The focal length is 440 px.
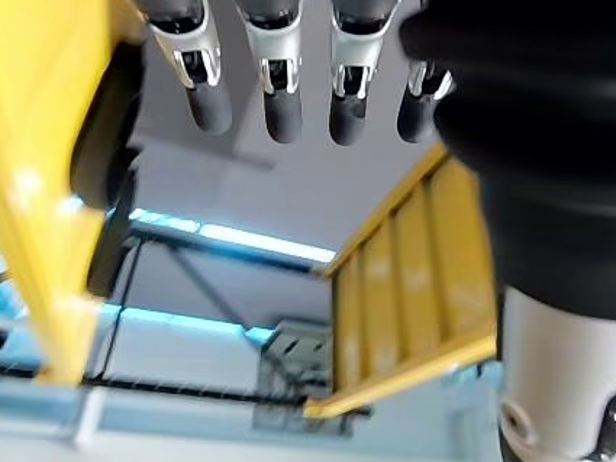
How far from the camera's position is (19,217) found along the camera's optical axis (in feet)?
1.412

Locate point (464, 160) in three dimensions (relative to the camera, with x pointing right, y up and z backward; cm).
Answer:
(2.7, 1.2, -7.4)

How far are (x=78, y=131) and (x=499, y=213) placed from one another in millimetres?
591

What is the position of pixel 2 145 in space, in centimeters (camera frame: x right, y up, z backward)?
(-23.7, 6.6, -36.0)

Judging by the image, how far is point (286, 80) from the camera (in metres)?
0.212

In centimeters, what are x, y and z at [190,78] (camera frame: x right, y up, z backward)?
(-4.7, 6.2, -18.3)

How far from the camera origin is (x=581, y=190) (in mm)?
60

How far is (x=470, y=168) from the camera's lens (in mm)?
75

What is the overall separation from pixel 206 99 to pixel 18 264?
41.2cm

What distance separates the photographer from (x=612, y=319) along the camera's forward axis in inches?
3.49

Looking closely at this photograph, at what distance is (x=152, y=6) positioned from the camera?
0.130 meters

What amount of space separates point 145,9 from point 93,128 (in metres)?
0.500

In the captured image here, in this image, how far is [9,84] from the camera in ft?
1.154

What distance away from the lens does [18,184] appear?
0.403m

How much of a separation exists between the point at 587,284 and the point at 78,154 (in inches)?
23.13

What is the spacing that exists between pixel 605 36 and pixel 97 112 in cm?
63.2

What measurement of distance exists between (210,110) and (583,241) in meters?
0.166

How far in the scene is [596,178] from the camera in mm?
58
